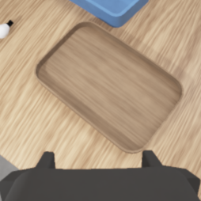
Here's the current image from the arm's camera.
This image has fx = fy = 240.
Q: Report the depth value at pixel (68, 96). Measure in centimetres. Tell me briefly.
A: Relative to the camera, pixel (68, 96) sits at a depth of 43 centimetres.
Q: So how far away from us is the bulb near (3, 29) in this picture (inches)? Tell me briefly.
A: The bulb near (3, 29) has a depth from the camera of 18 inches.
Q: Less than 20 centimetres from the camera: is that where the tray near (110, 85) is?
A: nope
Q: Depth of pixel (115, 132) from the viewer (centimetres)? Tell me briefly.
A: The estimated depth of pixel (115, 132) from the camera is 41 centimetres.
